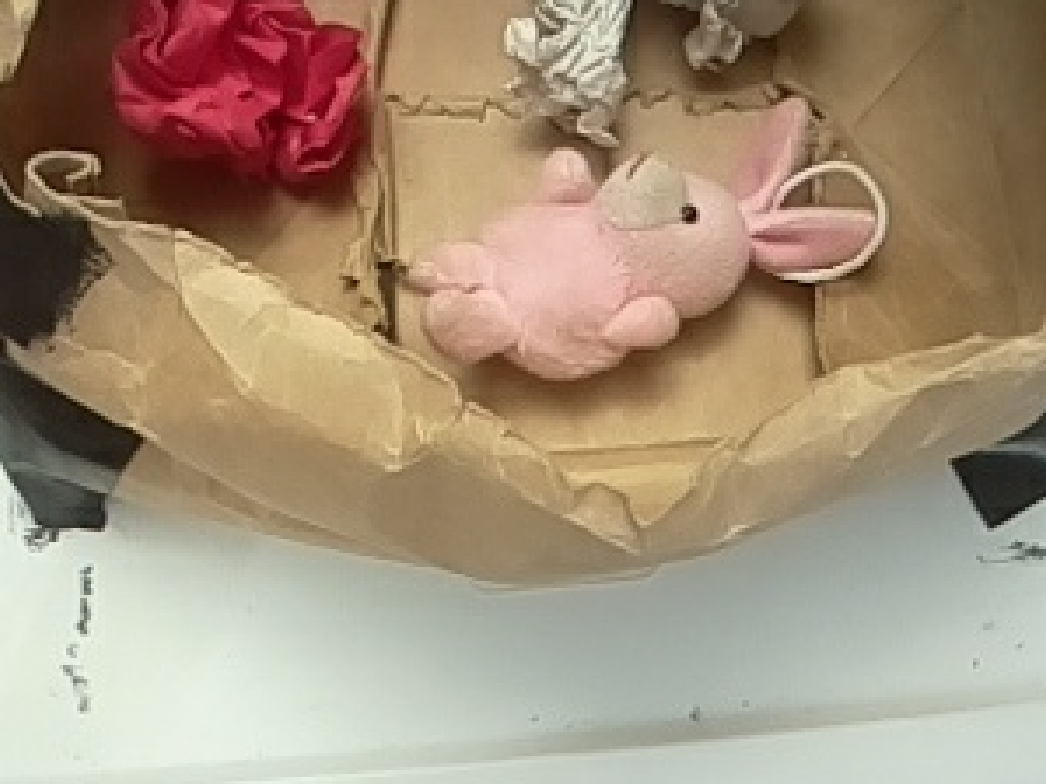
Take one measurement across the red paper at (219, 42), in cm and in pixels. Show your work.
Real span ~ 5.5 cm
Edges: (132, 21), (370, 80)
Span in pixels = sqrt((370 - 132)**2 + (80 - 21)**2) = 245 px
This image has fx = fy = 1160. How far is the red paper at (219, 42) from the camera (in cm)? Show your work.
Distance from the camera = focal length * real span / span in pixels = 1160 * 5.5 / 245 = 26.0 cm
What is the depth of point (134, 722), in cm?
28.9
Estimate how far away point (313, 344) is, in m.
0.167
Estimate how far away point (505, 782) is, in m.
0.284
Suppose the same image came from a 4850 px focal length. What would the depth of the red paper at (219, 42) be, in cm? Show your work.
Distance from the camera = focal length * real span / span in pixels = 4850 * 5.5 / 245 = 108.9 cm
